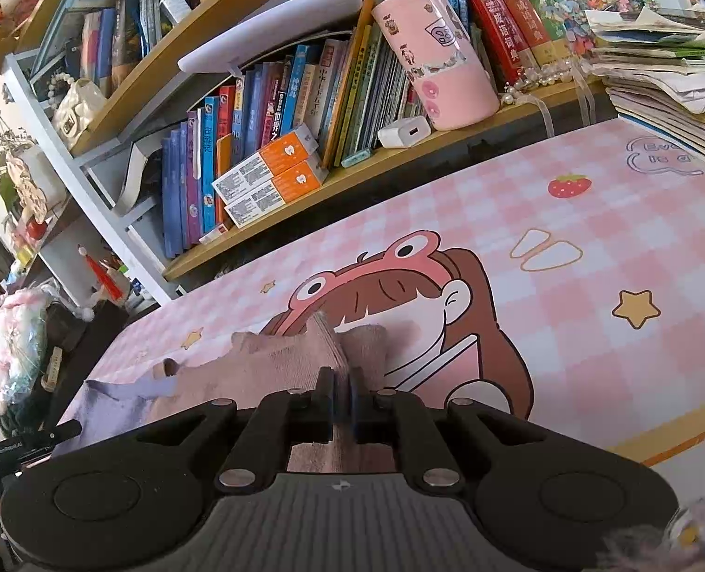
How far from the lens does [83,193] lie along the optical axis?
432 millimetres

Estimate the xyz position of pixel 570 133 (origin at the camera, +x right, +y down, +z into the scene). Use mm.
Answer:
(231, -162, 288)

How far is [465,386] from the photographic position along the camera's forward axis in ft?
0.49

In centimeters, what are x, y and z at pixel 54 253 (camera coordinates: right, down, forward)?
(-79.6, -9.3, 67.1)

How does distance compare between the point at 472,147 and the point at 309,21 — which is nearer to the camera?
the point at 309,21

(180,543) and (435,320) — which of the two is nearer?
(180,543)

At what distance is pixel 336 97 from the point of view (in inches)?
15.70

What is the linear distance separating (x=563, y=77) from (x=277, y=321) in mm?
418

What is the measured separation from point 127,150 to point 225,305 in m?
0.47

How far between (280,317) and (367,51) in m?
0.33

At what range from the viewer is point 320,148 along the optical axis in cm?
44.2

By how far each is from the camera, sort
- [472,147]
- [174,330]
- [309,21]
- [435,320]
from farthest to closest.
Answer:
[472,147] → [174,330] → [309,21] → [435,320]

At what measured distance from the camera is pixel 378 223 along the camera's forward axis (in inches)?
13.53

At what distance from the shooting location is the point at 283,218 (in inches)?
17.56

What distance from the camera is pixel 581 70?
26.5cm

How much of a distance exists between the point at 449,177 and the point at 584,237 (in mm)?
196

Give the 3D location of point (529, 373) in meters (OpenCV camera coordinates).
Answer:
(0.078, 0.038, 0.135)

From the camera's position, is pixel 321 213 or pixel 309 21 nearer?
pixel 309 21

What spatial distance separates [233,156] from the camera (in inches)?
18.53

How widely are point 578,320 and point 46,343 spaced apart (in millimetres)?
831

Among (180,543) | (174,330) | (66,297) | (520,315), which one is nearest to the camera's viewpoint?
(180,543)

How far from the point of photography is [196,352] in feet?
1.08

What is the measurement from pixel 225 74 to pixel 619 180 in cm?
52.2
